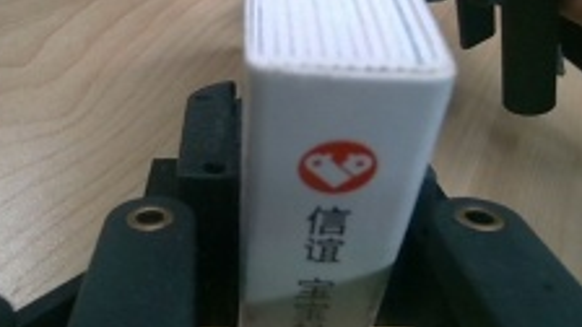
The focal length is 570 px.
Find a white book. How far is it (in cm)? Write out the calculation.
Location: (344, 48)
Edge pixels: (245, 98), (447, 100)
Size in the image = √((447 − 245)² + (100 − 98)²) = 202 px
Actual size ≈ 2.0 cm
Distance from the camera = focal length × actual size ÷ size in the image = 570 × 2.0 ÷ 202 = 5.6 cm
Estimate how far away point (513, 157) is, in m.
0.303
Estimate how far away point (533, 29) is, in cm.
24.6
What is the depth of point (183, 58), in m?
0.239
